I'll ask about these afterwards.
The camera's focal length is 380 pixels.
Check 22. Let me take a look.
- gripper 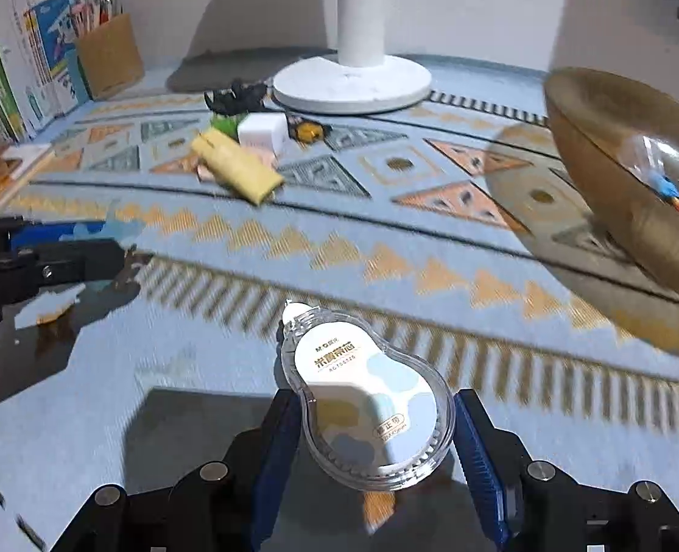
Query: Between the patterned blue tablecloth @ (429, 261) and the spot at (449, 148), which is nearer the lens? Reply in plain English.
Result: Between the spot at (449, 148) and the patterned blue tablecloth @ (429, 261), the one that comes first in depth is the patterned blue tablecloth @ (429, 261).
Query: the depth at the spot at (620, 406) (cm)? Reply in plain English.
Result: The spot at (620, 406) sits 12.5 cm from the camera.
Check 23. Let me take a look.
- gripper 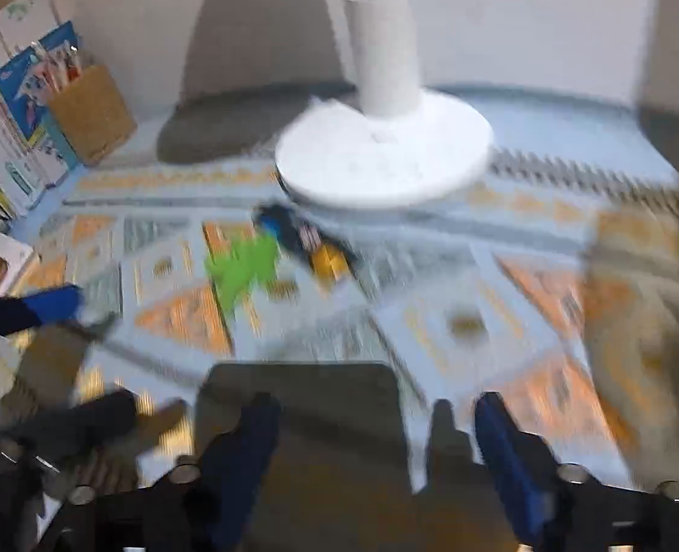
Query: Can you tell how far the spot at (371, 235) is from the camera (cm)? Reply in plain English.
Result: The camera sees the spot at (371, 235) at a depth of 21.6 cm.
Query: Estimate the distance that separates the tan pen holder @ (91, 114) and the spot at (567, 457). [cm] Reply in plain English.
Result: The tan pen holder @ (91, 114) and the spot at (567, 457) sit about 56.2 cm from each other.
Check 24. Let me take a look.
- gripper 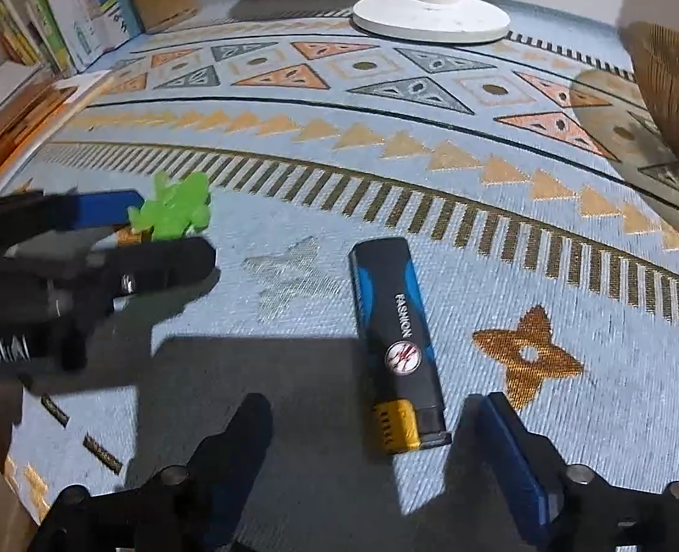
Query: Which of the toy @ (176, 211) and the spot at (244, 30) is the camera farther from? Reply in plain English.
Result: Comparing the spot at (244, 30) and the toy @ (176, 211), the more distant object is the spot at (244, 30).
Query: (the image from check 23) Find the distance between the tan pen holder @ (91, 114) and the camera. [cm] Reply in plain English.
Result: Looking through the camera, the tan pen holder @ (91, 114) is about 37.4 cm away.
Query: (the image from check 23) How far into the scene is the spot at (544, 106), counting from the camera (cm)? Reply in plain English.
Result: The spot at (544, 106) sits 26.3 cm from the camera.
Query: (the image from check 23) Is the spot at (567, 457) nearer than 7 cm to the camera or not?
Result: nope
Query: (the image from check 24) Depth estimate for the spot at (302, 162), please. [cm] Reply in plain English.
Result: In camera coordinates, the spot at (302, 162) has a depth of 19.5 cm.
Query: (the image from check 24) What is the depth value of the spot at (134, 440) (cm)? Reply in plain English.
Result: The z-distance from the camera to the spot at (134, 440) is 12.1 cm.
